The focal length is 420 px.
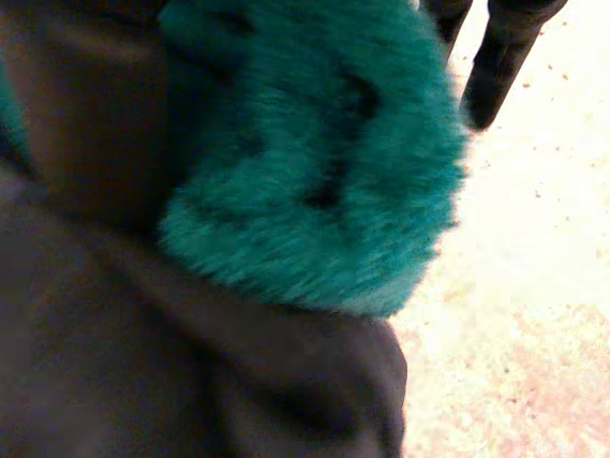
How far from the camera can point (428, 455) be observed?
0.544 meters

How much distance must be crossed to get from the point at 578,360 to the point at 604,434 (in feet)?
0.317

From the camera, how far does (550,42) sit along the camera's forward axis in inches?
21.41

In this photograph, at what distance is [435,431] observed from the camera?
54.4 centimetres

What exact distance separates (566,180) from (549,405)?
0.288 metres

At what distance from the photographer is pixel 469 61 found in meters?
0.544

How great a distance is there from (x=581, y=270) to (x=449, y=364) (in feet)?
0.682

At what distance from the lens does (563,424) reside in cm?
54.2

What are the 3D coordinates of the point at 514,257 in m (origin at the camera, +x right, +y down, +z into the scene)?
(0.268, 0.037, 0.543)

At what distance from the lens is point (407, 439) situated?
54.4 cm

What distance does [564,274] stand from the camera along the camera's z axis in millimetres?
543

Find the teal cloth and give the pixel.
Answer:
[314,142]

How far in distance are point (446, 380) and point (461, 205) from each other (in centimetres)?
22.4

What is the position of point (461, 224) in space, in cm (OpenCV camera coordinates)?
(19.9, -0.6, 53.9)

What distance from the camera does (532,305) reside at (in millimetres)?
543
